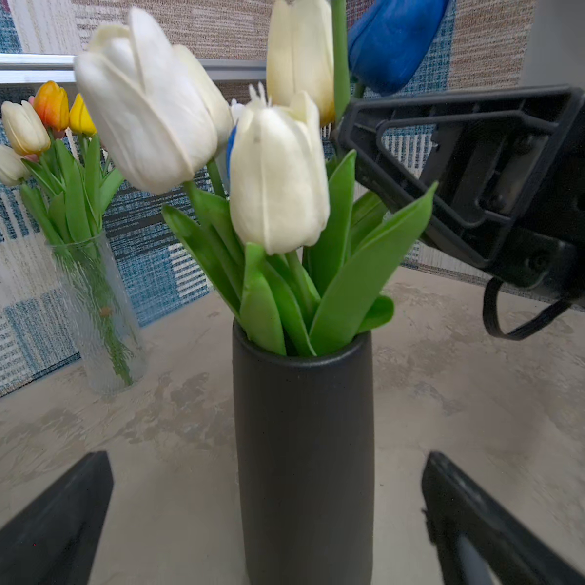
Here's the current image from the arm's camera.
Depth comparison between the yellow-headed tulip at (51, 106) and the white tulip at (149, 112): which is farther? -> the yellow-headed tulip
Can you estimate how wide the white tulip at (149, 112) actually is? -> around 1.2 inches
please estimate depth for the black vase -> around 6.1 inches
